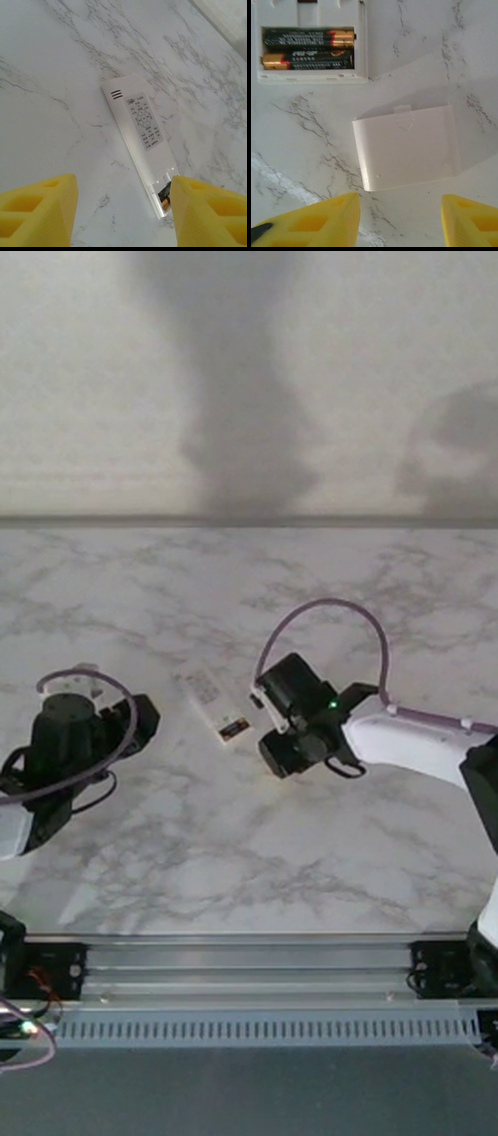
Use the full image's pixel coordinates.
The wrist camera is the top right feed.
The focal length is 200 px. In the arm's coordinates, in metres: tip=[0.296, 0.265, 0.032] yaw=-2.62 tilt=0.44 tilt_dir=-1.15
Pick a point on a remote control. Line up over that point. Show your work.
Remote control: pixel (312, 13)
Spot straight below the gripper: (399, 189)
Gap right in the image ~ -0.042 m
Gap up in the image ~ 0.089 m
Image right, in the arm's axes = (cos(yaw), sin(yaw)) = (cos(-2.62), sin(-2.62)) = (-0.867, -0.498)
Image up, in the arm's axes = (-sin(yaw), cos(yaw)) = (0.498, -0.867)
Move = gap right * image right + gap up * image up = -0.042 * (-0.867, -0.498) + 0.089 * (0.498, -0.867) = (0.081, -0.056) m
New position = tip + move = (0.296, 0.265) + (0.081, -0.056) = (0.377, 0.209) m
Length of the move = sqrt(0.081**2 + (-0.056)**2) = 0.098 m
Lined up before moving (within 0.02 m)? 0.098 >= 0.02, so no
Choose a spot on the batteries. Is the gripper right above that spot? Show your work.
Batteries: pixel (308, 48)
Spot straight below the gripper: (399, 189)
Gap right in the image ~ -0.045 m
Gap up in the image ~ 0.073 m
Image right, in the arm's axes = (cos(yaw), sin(yaw)) = (cos(-2.62), sin(-2.62)) = (-0.867, -0.498)
Image up, in the arm's axes = (-sin(yaw), cos(yaw)) = (0.498, -0.867)
Move = gap right * image right + gap up * image up = -0.045 * (-0.867, -0.498) + 0.073 * (0.498, -0.867) = (0.075, -0.041) m
New position = tip + move = (0.296, 0.265) + (0.075, -0.041) = (0.371, 0.224) m
Length of the move = sqrt(0.075**2 + (-0.041)**2) = 0.085 m
Lined up (within 0.02 m)? 0.085 >= 0.02, so no
